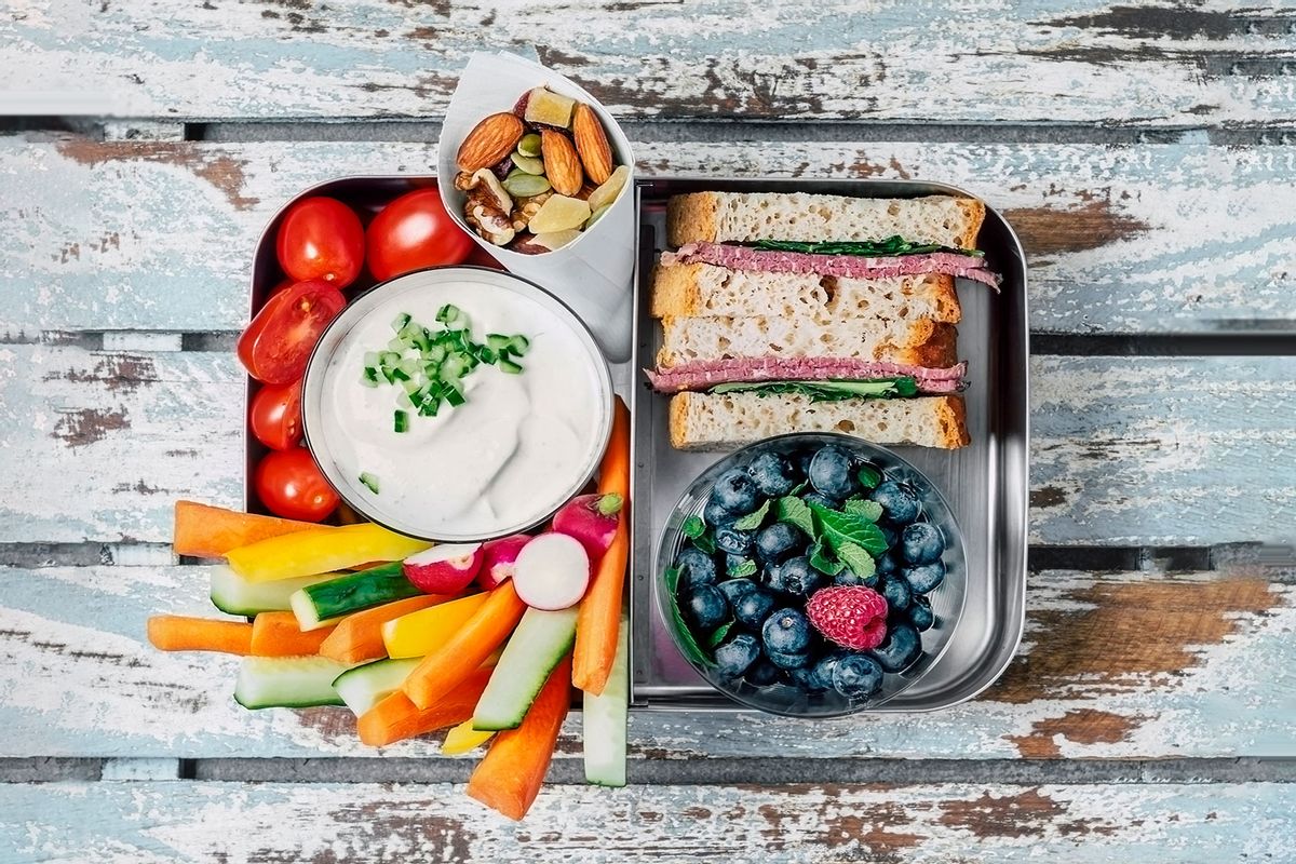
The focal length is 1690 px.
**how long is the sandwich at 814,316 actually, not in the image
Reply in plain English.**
Around 0.110 metres, longest side.

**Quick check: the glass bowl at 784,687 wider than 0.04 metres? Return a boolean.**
true

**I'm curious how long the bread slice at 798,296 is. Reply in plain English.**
That's around 0.099 metres.

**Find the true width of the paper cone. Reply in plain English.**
0.055 metres wide.

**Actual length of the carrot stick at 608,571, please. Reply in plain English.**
I'd guess 0.089 metres.

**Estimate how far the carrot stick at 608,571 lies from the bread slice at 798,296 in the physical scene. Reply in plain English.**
About 0.111 metres apart.

